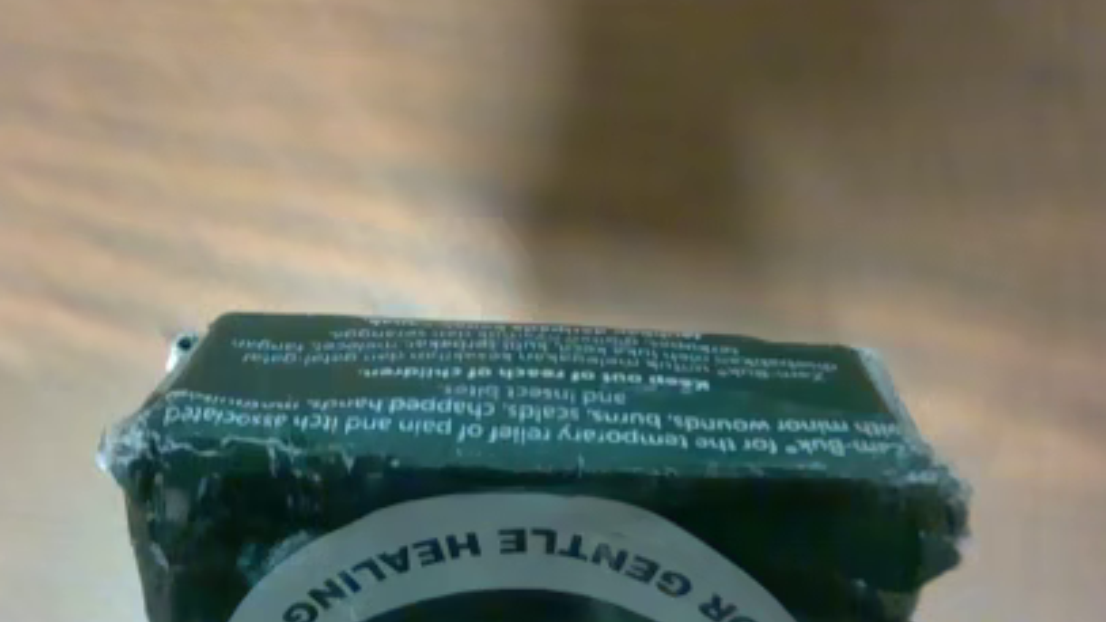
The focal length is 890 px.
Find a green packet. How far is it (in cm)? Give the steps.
Pixel: (542, 552)
Edges: (142, 581), (928, 581)
Apparent size = 928 - 142 = 786 px
True size ≈ 5.9 cm
Depth = focal length * true size / apparent size = 890 * 5.9 / 786 = 6.7 cm
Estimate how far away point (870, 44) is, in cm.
16.1
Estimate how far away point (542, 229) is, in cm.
17.4
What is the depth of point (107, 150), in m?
0.183
